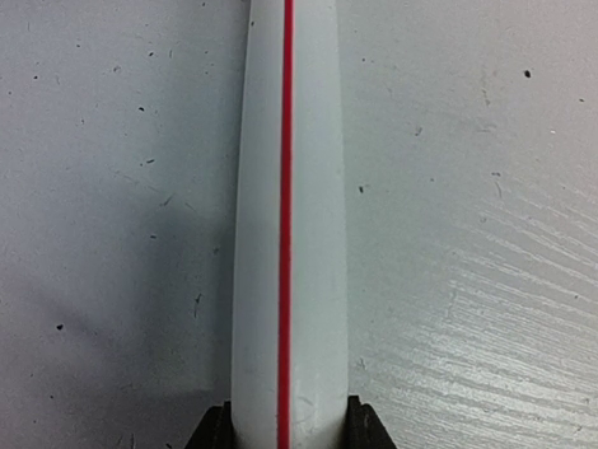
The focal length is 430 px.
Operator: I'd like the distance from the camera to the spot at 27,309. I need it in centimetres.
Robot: I'd say 11.0cm.
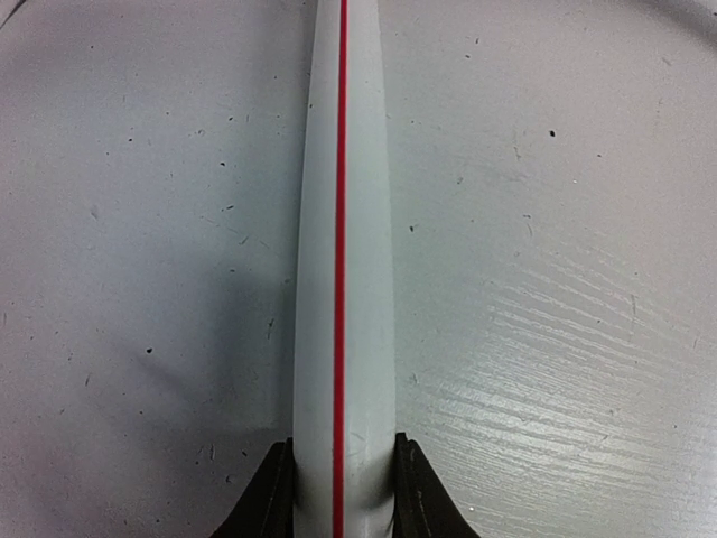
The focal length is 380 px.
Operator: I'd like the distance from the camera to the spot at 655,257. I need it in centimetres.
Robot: I'd say 10.4cm.
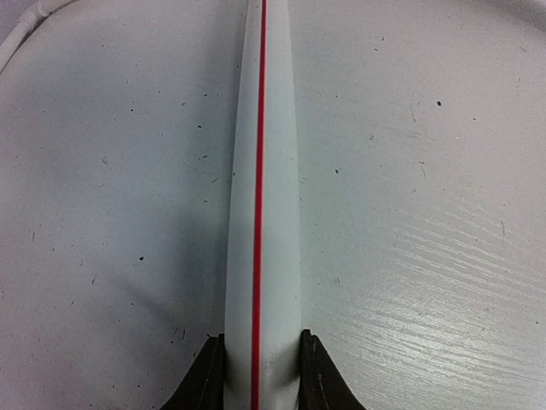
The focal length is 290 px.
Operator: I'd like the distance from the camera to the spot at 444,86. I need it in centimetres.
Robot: I'd say 12.6cm.
